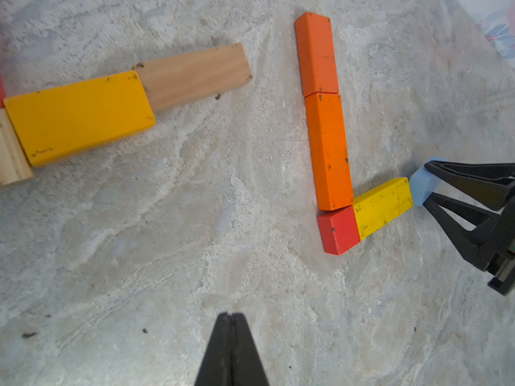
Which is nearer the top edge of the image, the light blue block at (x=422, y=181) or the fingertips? the light blue block at (x=422, y=181)
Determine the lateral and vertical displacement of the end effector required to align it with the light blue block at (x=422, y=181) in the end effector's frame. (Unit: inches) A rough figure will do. right by 8 inches and down by 2 inches
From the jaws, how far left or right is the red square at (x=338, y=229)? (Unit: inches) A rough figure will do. right by 3 inches
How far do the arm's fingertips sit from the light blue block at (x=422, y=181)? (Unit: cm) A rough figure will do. 27 centimetres
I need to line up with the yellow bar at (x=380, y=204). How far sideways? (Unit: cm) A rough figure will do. right by 14 centimetres
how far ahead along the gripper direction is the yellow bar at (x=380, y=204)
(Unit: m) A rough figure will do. 0.14 metres
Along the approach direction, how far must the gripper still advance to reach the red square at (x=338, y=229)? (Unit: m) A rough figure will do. 0.11 metres
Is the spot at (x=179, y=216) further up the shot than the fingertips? yes
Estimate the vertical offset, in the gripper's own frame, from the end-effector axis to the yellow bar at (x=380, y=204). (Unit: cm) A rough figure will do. down by 4 centimetres
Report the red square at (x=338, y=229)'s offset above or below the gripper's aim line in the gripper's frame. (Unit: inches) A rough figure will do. down by 2 inches
